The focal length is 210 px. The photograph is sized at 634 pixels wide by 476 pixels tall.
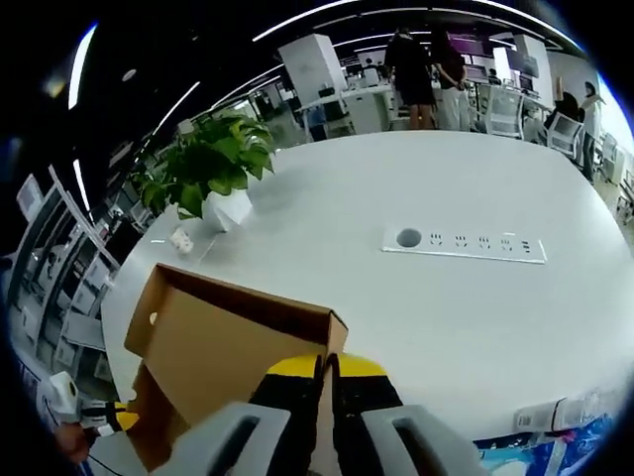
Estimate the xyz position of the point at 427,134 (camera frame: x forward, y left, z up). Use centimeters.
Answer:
(60.1, -36.9, 43.8)

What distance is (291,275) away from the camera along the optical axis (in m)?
0.351

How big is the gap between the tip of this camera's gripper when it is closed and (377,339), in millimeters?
127

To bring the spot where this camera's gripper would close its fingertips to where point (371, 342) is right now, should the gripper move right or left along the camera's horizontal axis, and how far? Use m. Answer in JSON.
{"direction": "right", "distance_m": 0.045}

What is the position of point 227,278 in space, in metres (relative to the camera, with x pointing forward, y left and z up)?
(0.404, 0.205, -0.048)

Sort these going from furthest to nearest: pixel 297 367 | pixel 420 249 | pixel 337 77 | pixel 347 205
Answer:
pixel 337 77 > pixel 347 205 > pixel 420 249 > pixel 297 367

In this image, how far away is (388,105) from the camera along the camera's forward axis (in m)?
2.443

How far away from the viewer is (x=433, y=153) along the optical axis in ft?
1.616

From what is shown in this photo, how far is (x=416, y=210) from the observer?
14.06 inches

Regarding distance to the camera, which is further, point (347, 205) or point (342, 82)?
point (342, 82)

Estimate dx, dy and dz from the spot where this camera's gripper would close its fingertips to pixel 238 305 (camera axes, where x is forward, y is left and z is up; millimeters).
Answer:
(43, 88, 11)

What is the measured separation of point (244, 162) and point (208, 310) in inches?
14.65

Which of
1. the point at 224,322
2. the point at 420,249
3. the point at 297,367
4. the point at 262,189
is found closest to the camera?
the point at 297,367

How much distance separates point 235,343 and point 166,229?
1.010 meters

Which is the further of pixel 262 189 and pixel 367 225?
pixel 262 189

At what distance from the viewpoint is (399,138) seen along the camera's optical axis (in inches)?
24.66

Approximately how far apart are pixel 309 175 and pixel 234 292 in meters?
0.530

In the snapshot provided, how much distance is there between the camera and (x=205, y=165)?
1.259 ft

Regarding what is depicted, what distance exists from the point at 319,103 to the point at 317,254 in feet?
10.987

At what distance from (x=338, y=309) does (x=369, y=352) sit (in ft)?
0.247

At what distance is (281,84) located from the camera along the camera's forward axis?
413.1 centimetres

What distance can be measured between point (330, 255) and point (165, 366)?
304 millimetres

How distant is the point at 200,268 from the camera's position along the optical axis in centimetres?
46.7

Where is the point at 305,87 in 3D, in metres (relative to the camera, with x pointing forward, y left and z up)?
(3.923, 0.485, 4.123)

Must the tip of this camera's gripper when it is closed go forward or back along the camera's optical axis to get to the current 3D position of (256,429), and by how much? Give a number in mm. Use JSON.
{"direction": "back", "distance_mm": 82}

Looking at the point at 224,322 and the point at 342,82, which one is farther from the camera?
the point at 342,82

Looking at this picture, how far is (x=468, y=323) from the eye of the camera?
202 millimetres
